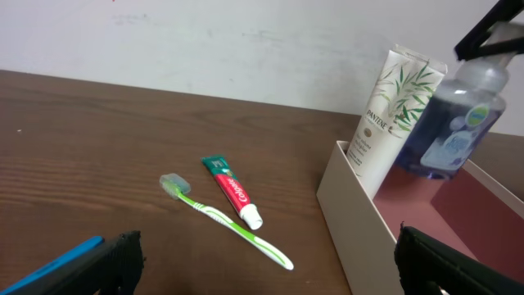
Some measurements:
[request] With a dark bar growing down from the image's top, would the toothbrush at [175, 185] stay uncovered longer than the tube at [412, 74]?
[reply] yes
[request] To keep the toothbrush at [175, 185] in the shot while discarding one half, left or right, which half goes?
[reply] right
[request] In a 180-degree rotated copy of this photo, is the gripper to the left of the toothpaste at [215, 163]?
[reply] yes
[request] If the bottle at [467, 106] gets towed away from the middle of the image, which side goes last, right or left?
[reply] left
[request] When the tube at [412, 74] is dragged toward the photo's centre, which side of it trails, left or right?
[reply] right
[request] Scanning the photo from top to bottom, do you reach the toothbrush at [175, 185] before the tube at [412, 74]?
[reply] no
